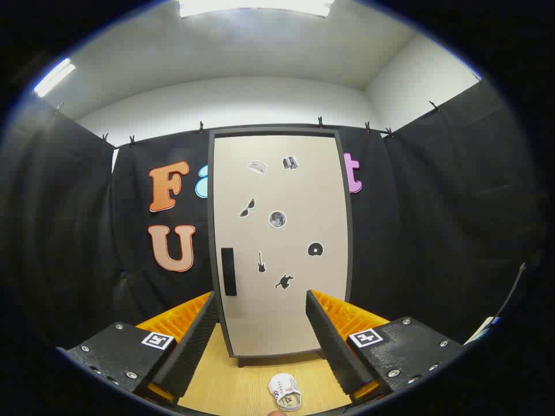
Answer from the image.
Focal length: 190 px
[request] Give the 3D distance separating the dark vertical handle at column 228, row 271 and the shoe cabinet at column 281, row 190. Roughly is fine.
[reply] 26 cm
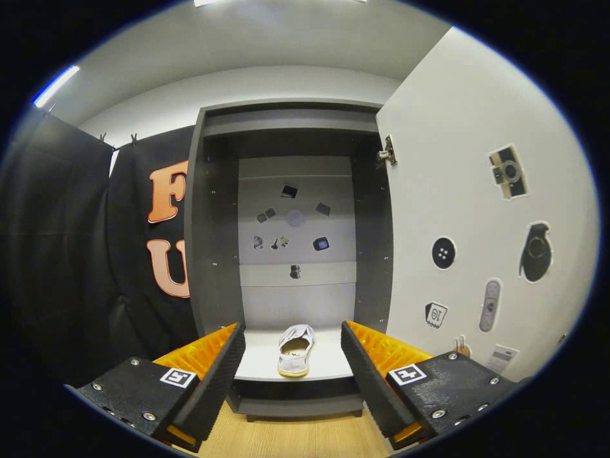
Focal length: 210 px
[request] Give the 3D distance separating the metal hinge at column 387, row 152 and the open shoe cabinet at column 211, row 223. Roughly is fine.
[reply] 36 cm
